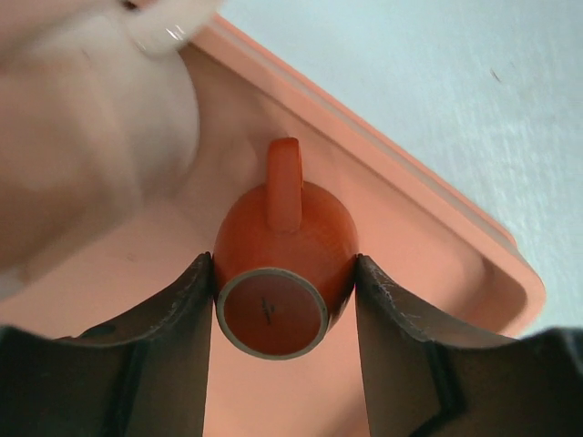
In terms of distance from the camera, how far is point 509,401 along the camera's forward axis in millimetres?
45

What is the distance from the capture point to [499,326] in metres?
0.158

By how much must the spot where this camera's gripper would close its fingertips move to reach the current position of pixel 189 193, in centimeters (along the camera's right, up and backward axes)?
(-4.6, 2.9, -1.7)

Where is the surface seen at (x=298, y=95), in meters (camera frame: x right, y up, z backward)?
(0.003, 0.044, -0.126)

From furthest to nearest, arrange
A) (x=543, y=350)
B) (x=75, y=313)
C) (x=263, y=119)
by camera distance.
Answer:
1. (x=75, y=313)
2. (x=263, y=119)
3. (x=543, y=350)

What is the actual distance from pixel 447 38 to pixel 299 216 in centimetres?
10.3

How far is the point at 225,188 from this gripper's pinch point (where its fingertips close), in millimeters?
45

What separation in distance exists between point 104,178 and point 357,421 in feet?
0.639

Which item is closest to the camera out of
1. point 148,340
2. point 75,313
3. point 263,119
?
point 148,340

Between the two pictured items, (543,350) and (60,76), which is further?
(60,76)

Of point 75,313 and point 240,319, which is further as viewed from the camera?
point 75,313

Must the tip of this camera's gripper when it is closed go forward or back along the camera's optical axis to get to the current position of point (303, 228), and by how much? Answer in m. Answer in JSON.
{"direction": "back", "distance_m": 0.036}

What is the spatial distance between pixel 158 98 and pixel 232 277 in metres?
0.063

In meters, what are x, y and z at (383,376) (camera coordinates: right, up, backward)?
(0.025, -0.043, -0.095)

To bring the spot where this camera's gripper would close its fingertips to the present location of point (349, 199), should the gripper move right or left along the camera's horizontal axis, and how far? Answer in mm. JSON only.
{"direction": "right", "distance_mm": 28}

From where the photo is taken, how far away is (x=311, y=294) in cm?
10.3

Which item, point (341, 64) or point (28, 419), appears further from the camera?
point (341, 64)

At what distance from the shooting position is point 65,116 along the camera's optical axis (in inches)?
3.33

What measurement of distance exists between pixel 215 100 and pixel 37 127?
3.14 inches

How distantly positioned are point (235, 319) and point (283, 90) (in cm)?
8.0

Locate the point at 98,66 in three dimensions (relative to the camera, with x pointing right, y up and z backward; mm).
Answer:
(-50, 39, -92)

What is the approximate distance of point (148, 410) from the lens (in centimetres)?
6.8

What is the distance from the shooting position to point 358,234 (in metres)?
0.168

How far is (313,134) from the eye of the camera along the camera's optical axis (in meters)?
0.150

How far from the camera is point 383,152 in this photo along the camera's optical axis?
5.20 inches

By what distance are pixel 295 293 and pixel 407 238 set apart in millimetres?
83

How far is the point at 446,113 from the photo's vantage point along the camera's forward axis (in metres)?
0.158
